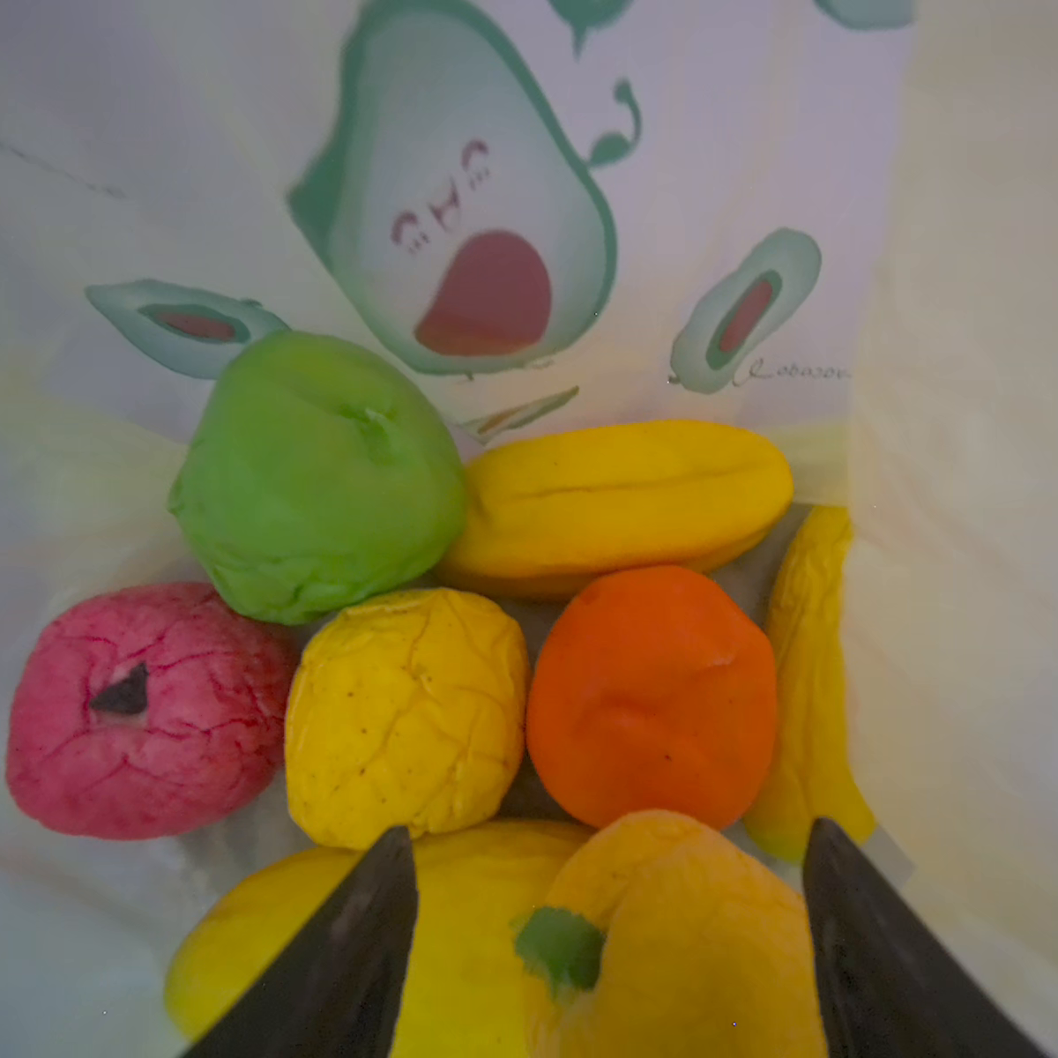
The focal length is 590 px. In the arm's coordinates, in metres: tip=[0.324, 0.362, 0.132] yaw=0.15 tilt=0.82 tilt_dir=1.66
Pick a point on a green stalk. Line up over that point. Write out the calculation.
Green stalk: at (561, 948)
Going straight down, the gripper lands at: (589, 827)
Gap right in the picture: about -0.006 m
Gap up in the picture: about -0.016 m
Picture right, in the arm's axes = (cos(yaw), sin(yaw)) = (cos(0.15), sin(0.15)) = (0.989, 0.149)
Picture up, in the arm's axes = (-sin(yaw), cos(yaw)) = (-0.149, 0.989)
Move = gap right * picture right + gap up * picture up = -0.006 * (0.989, 0.149) + (-0.016) * (-0.149, 0.989) = (-0.004, -0.017) m
Goal = tip + move = (0.324, 0.362) + (-0.004, -0.017) = (0.320, 0.345) m
Distance to move = sqrt((-0.004)^2 + (-0.017)^2) = 0.017 m
Lined up already (within 0.02 m)? 0.017 < 0.02, so yes
